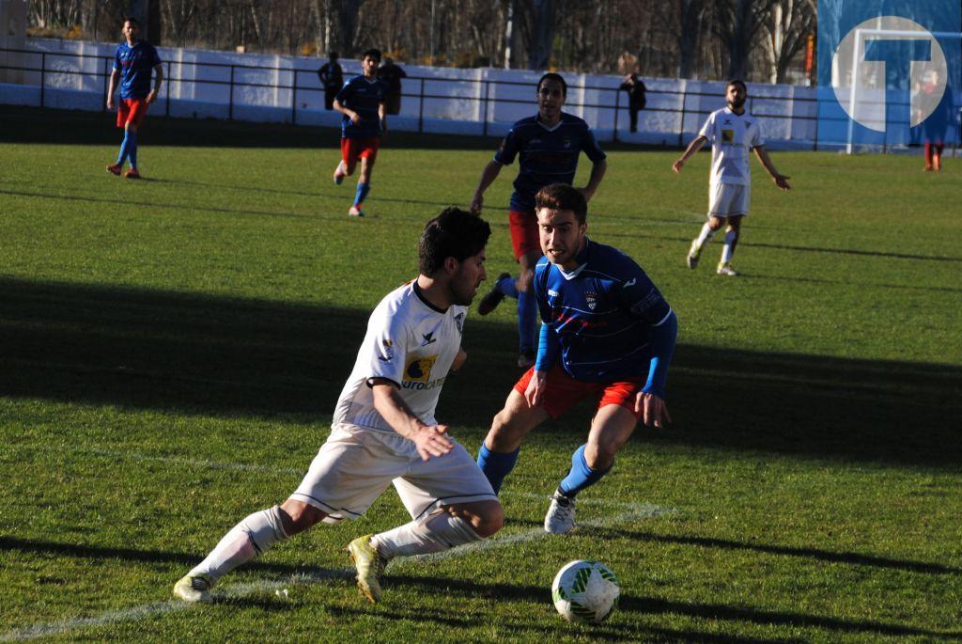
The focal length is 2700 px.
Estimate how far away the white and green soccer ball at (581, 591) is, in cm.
935.2
